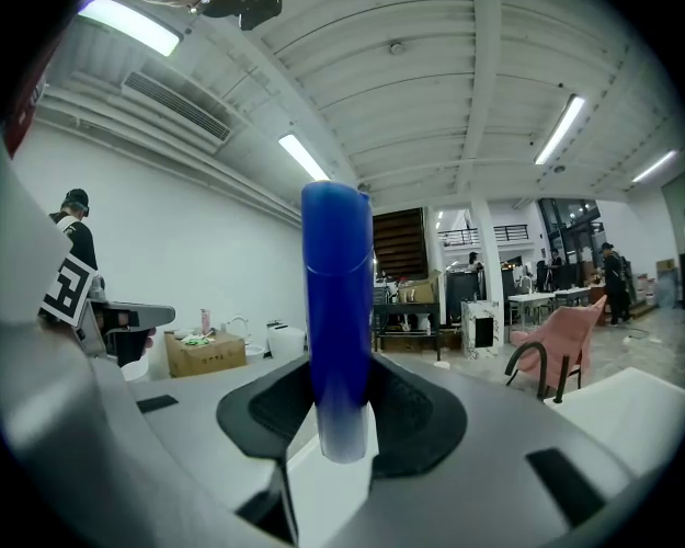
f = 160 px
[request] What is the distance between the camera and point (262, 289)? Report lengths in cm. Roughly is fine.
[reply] 263 cm
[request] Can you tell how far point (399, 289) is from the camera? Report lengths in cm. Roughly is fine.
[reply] 285 cm
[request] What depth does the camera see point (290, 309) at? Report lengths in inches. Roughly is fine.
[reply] 127 in
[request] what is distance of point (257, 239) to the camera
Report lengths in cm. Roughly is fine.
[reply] 259 cm
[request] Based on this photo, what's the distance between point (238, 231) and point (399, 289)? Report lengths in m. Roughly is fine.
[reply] 2.83 m
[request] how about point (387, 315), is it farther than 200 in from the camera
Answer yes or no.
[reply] No
